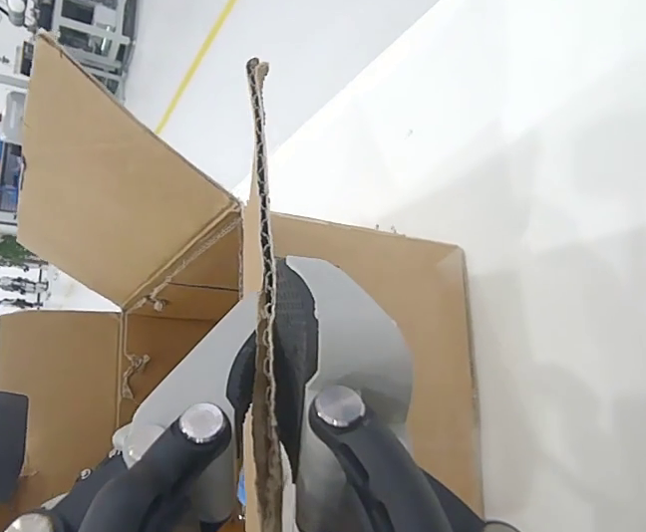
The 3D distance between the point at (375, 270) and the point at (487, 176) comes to 10.4 centimetres.
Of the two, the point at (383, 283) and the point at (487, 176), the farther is the point at (487, 176).
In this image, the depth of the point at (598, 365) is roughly 23.7 centimetres.
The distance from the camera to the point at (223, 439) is 8.1 centimetres.
